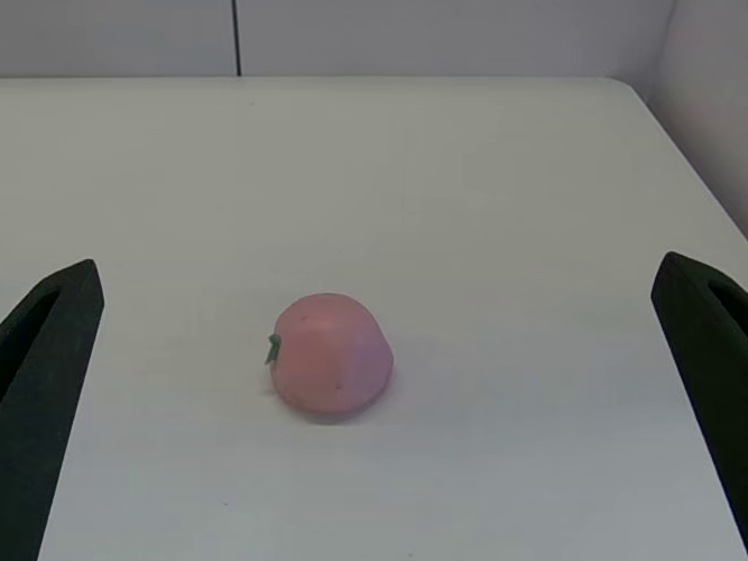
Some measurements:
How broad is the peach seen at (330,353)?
2.4 in
